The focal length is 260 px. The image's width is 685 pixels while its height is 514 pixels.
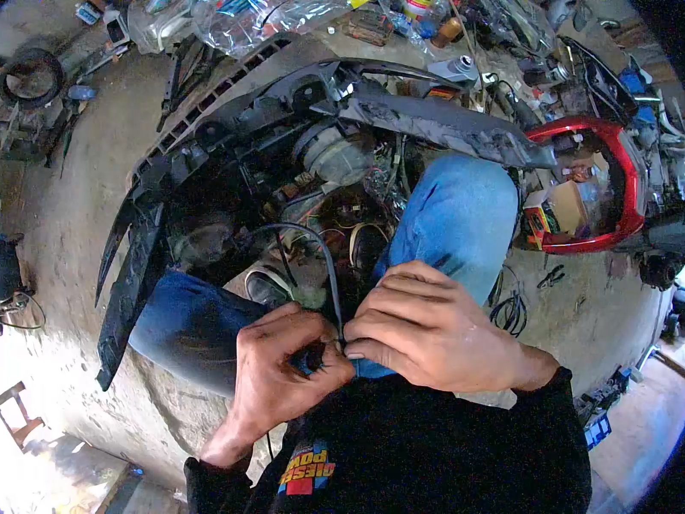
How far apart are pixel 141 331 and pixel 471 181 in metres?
0.383

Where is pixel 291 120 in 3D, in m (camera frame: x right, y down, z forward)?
(-0.037, -0.107, 0.182)

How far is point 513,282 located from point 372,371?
0.693 meters

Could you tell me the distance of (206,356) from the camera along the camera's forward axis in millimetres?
283

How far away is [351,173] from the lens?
0.720ft

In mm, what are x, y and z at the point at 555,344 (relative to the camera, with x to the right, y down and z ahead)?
(936, 368, 810)

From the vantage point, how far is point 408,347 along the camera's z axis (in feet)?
0.541

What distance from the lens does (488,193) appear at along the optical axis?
0.216 meters

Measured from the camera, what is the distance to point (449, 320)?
0.164 meters

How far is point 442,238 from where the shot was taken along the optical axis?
0.262 metres

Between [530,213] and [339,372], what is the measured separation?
772 mm

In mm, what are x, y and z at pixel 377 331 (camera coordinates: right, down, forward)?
(25, 53, 182)

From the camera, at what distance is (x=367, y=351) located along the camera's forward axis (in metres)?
0.199

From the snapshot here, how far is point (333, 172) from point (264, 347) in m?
0.153

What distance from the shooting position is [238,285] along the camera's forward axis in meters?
0.664

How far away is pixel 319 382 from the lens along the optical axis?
0.186m
